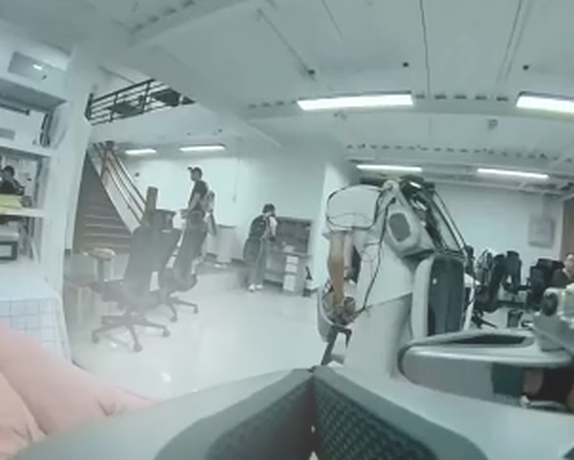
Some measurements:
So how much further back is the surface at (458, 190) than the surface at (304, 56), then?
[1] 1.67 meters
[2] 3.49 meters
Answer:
1
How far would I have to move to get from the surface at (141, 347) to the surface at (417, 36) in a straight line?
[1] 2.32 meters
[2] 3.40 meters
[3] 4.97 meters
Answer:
2
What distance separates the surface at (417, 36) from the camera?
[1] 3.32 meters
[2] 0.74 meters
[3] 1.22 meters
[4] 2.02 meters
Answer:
4
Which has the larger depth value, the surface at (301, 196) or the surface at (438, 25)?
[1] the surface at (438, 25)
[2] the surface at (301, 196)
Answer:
2
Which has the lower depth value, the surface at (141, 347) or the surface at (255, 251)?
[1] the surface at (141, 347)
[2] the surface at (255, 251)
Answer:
1
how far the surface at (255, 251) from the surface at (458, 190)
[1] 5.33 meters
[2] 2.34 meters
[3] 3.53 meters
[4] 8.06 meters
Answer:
3
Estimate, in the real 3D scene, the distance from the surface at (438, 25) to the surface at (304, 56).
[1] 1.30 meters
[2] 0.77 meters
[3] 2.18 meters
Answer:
1
